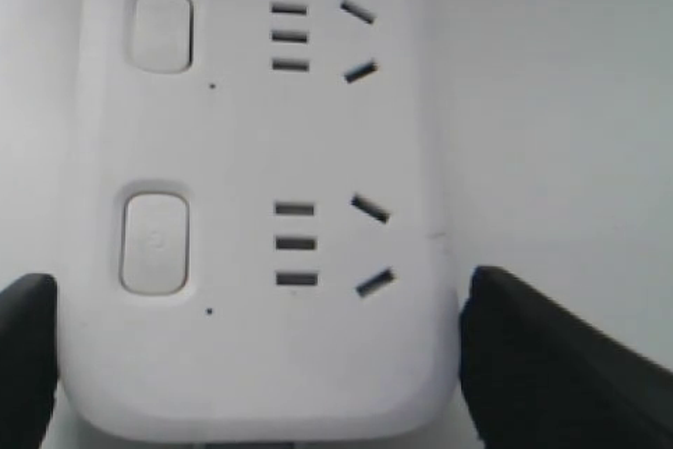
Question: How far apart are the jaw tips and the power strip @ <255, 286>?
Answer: It measures 11 millimetres.

